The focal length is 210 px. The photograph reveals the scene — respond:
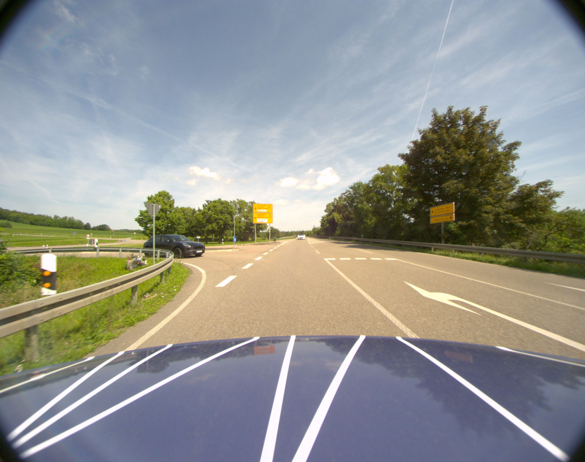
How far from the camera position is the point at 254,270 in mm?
9283

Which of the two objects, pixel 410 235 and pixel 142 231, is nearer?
pixel 410 235

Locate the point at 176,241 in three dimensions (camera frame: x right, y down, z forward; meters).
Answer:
(-8.43, 0.62, 14.82)

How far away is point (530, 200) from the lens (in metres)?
12.9

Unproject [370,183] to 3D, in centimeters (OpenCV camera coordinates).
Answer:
(1048, -670, 2796)

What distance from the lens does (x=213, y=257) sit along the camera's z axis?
48.0ft

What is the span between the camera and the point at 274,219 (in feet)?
96.7

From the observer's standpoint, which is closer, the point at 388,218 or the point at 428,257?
the point at 428,257

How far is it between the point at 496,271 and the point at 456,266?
1.38 m

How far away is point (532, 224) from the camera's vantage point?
13233 mm

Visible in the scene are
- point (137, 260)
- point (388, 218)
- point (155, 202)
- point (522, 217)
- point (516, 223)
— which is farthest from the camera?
point (155, 202)

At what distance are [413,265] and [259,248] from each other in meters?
15.8

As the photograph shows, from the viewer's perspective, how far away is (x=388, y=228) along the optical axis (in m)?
25.4

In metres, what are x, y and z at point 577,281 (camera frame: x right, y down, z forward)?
(9.53, 1.62, 6.91)

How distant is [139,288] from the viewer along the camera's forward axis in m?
4.63

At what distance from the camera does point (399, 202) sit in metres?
24.6

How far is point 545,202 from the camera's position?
13.9 meters

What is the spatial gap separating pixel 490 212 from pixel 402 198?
13.6 meters

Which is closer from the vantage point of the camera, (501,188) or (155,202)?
(501,188)

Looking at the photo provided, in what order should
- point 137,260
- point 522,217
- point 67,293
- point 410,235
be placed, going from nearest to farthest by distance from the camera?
point 67,293 < point 137,260 < point 522,217 < point 410,235

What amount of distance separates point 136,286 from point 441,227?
19.5m

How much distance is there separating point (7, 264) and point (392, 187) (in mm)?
28857

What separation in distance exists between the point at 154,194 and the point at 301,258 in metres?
50.5
